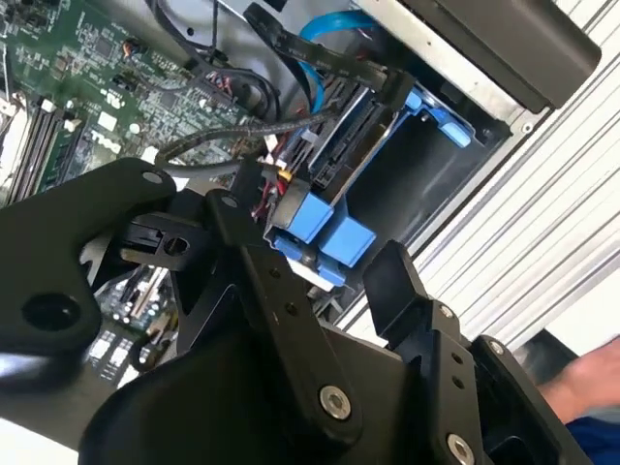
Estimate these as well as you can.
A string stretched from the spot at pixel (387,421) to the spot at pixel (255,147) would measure 273 millimetres.
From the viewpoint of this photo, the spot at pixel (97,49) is 300 millimetres away.
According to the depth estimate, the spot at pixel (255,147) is 320 millimetres from the camera.
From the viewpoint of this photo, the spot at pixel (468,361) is 97 millimetres away.
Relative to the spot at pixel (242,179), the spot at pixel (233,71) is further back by 164 millimetres.
